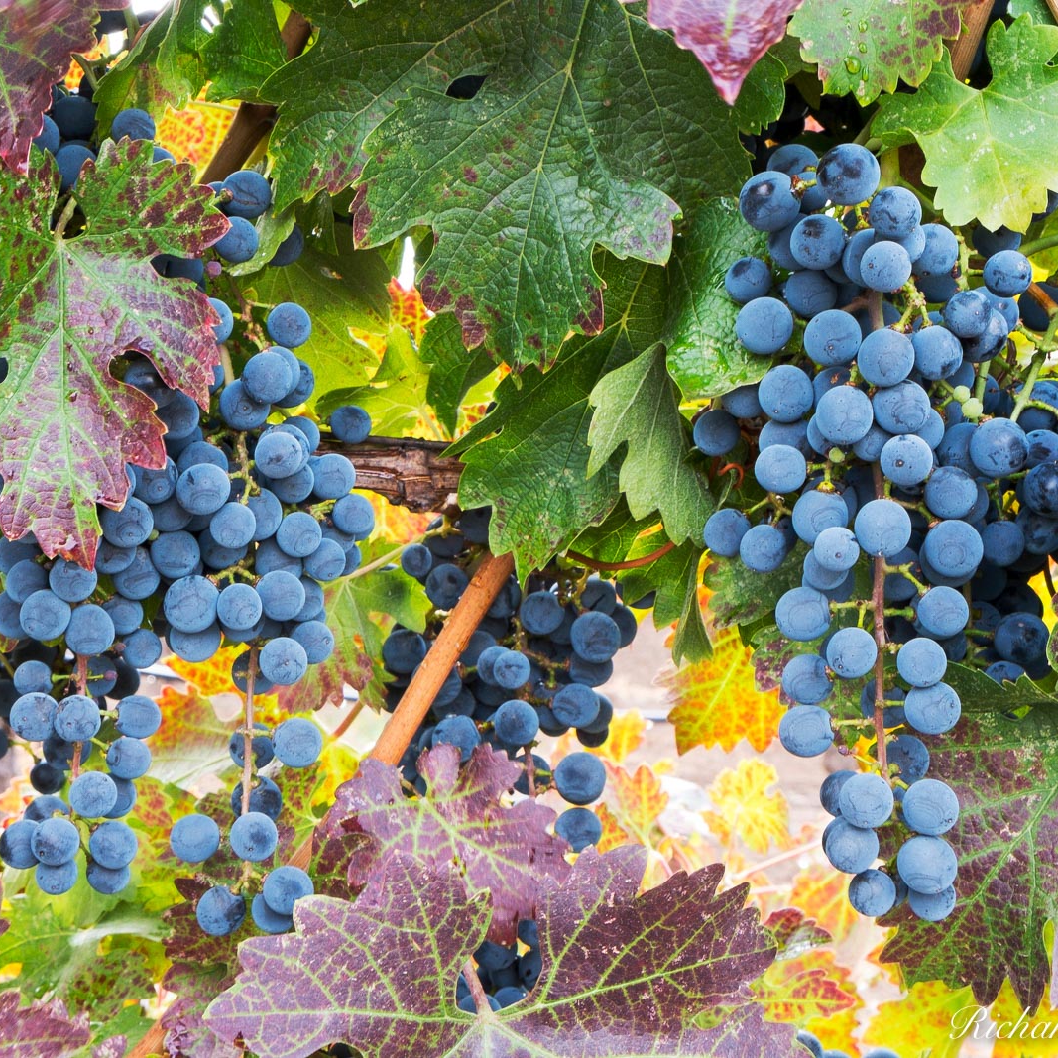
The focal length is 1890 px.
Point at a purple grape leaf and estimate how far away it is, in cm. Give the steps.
Pixel: (81, 343)
Edge pixels: (24, 533), (145, 143)
Apparent size = sqrt((145 - 24)^2 + (533 - 143)^2) = 408 px
Real size ≈ 9.8 cm
Distance from the camera = focal length * real size / apparent size = 1890 * 9.8 / 408 = 45.4 cm
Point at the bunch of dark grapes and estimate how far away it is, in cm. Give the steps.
Pixel: (177, 578)
Edge pixels: (102, 888), (267, 184)
Apparent size = sqrt((267 - 102)^2 + (888 - 184)^2) = 723 px
Real size ≈ 18.2 cm
Distance from the camera = focal length * real size / apparent size = 1890 * 18.2 / 723 = 47.6 cm
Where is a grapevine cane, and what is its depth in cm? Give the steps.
Pixel: (433, 669)
Edge pixels: (306, 867), (507, 555)
Apparent size = sqrt((507 - 306)^2 + (867 - 555)^2) = 371 px
Real size ≈ 10.2 cm
Distance from the camera = focal length * real size / apparent size = 1890 * 10.2 / 371 = 52.0 cm
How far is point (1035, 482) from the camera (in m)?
0.444
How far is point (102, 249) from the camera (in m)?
0.460
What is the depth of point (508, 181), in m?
0.474
